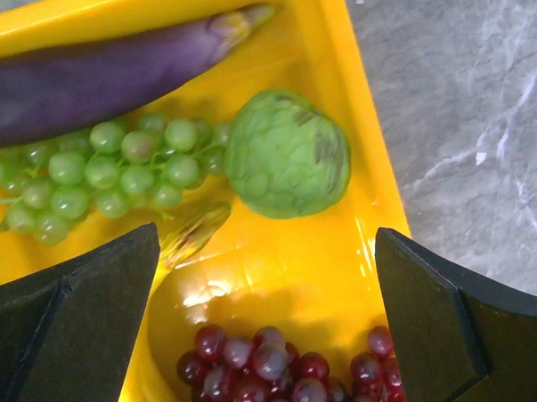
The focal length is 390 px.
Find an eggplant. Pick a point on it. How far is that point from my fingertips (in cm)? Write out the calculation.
Where the fingertips would meet: at (267, 235), depth: about 14.9 cm
Eggplant: at (14, 100), depth: about 18.8 cm
Forward = object depth - fingertip depth = 18.8 - 14.9 = 3.9 cm
Right of the fingertips: about -12.6 cm
Down from the fingertips: about -6.1 cm
Total distance = sqrt(forward^2 + right^2 + down^2) = sqrt(3.9^2 + (-12.6)^2 + (-6.1)^2) = 14.5 cm
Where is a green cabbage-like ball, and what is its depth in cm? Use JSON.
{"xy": [287, 152], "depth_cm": 18.5}
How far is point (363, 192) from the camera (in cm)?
22.9
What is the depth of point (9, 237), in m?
0.237
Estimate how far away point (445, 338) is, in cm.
8.6
